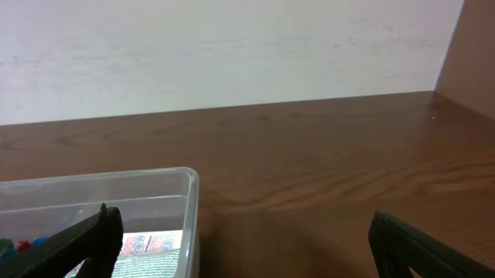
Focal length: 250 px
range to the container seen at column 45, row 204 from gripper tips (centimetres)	29.6
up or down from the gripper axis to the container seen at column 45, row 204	down
